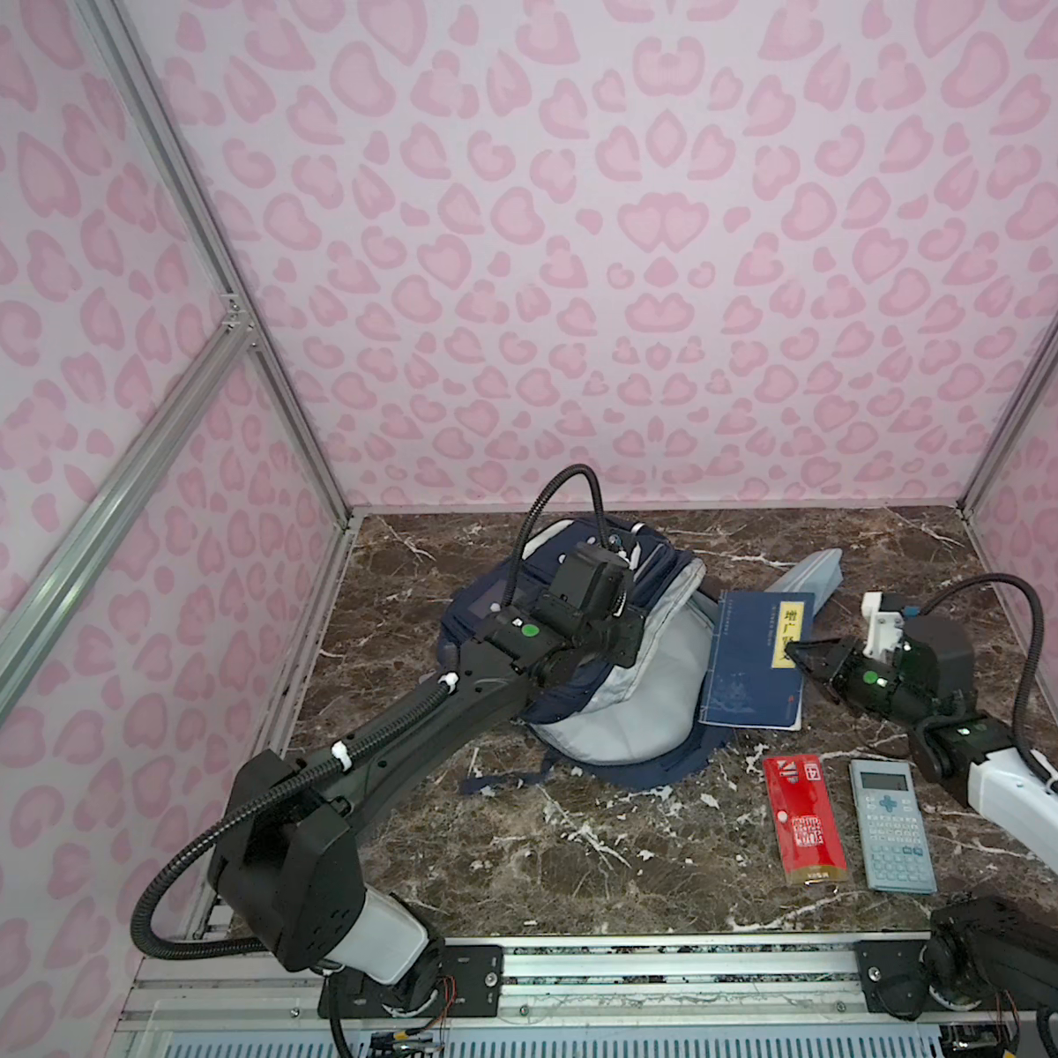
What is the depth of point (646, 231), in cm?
90.2
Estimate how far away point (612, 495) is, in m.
1.26
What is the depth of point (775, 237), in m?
0.91
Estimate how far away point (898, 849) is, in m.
0.83
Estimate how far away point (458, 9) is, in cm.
72.3
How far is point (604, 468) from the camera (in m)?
1.20
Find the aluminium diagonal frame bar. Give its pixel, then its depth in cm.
(4, 650), 57.7 cm
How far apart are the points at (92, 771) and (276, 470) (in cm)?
51.9
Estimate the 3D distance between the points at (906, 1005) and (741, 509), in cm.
78.1
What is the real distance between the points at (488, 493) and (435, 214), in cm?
50.3
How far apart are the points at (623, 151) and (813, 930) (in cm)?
98.2
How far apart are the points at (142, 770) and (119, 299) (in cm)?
54.3
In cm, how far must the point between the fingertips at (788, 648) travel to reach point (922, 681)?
19.8
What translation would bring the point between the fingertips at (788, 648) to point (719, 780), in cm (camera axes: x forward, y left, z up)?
6.4, 7.8, -18.9
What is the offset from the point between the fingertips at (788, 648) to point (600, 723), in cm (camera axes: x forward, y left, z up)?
9.2, 24.1, -11.7
